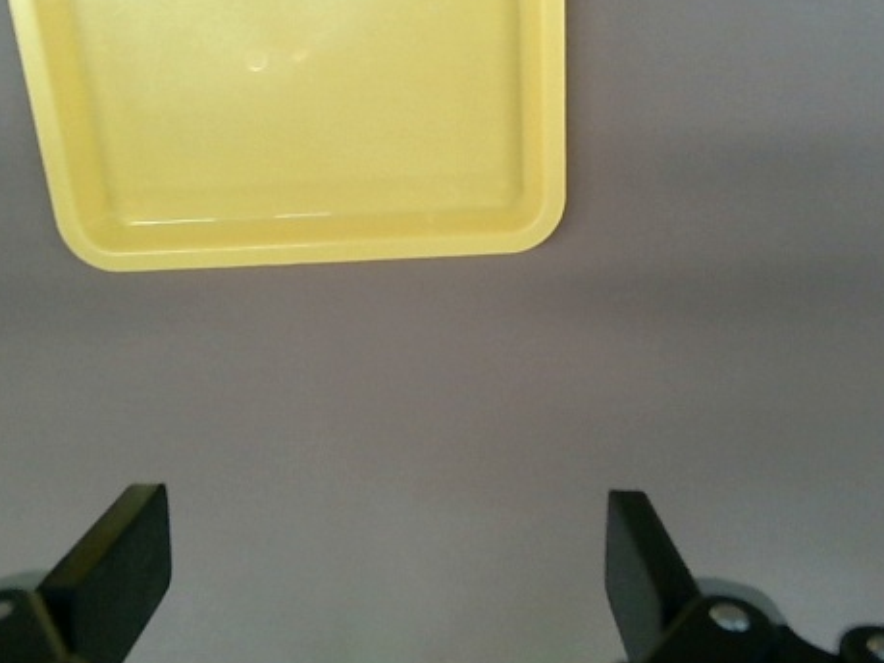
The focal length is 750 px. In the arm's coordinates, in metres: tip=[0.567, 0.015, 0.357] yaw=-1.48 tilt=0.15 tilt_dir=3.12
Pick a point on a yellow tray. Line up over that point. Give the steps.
Yellow tray: at (546, 16)
Going straight down, the gripper lands at: (431, 181)
Gap right in the image: about 0.072 m
Gap up in the image: about 0.107 m
Image right, in the arm's axes = (cos(yaw), sin(yaw)) = (cos(-1.48), sin(-1.48)) = (0.091, -0.996)
Image up, in the arm's axes = (-sin(yaw), cos(yaw)) = (0.996, 0.091)
Move = gap right * image right + gap up * image up = 0.072 * (0.091, -0.996) + 0.107 * (0.996, 0.091) = (0.113, -0.062) m
Target = tip + move = (0.567, 0.015) + (0.113, -0.062) = (0.680, -0.047) m
Length of the move = sqrt(0.113^2 + (-0.062)^2) = 0.129 m
Lined up before moving (within 0.02 m)? 0.129 >= 0.02, so no
